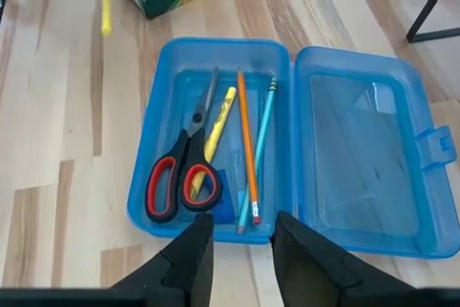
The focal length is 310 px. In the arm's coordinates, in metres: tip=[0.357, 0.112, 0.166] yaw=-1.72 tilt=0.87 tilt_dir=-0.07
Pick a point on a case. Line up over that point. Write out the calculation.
Case: pixel (223, 145)
Where the gripper would land: (245, 295)
Gap right in the image ≈ -0.016 m
Gap up in the image ≈ 0.145 m
Image right, in the arm's axes = (cos(yaw), sin(yaw)) = (cos(-1.72), sin(-1.72)) = (-0.149, -0.989)
Image up, in the arm's axes = (-sin(yaw), cos(yaw)) = (0.989, -0.149)
Move = gap right * image right + gap up * image up = -0.016 * (-0.149, -0.989) + 0.145 * (0.989, -0.149) = (0.146, -0.006) m
Goal = tip + move = (0.357, 0.112) + (0.146, -0.006) = (0.503, 0.106) m
Length of the move = sqrt(0.146^2 + (-0.006)^2) = 0.146 m
Lined up before moving (within 0.02 m)? 0.146 >= 0.02, so no
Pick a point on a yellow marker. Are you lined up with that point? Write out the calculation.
Yellow marker: pixel (219, 121)
Where the gripper would land: (245, 295)
Gap right in the image ≈ -0.019 m
Gap up in the image ≈ 0.169 m
Image right, in the arm's axes = (cos(yaw), sin(yaw)) = (cos(-1.72), sin(-1.72)) = (-0.149, -0.989)
Image up, in the arm's axes = (-sin(yaw), cos(yaw)) = (0.989, -0.149)
Move = gap right * image right + gap up * image up = -0.019 * (-0.149, -0.989) + 0.169 * (0.989, -0.149) = (0.170, -0.006) m
Goal = tip + move = (0.357, 0.112) + (0.170, -0.006) = (0.527, 0.106) m
Length of the move = sqrt(0.170^2 + (-0.006)^2) = 0.170 m
Lined up (within 0.02 m)? 0.170 >= 0.02, so no
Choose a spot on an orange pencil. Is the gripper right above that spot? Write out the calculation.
Orange pencil: pixel (246, 143)
Where the gripper would land: (245, 295)
Gap right in the image ≈ 0.008 m
Gap up in the image ≈ 0.142 m
Image right, in the arm's axes = (cos(yaw), sin(yaw)) = (cos(-1.72), sin(-1.72)) = (-0.149, -0.989)
Image up, in the arm's axes = (-sin(yaw), cos(yaw)) = (0.989, -0.149)
Move = gap right * image right + gap up * image up = 0.008 * (-0.149, -0.989) + 0.142 * (0.989, -0.149) = (0.139, -0.029) m
Goal = tip + move = (0.357, 0.112) + (0.139, -0.029) = (0.496, 0.083) m
Length of the move = sqrt(0.139^2 + (-0.029)^2) = 0.142 m
Lined up (within 0.02 m)? 0.142 >= 0.02, so no
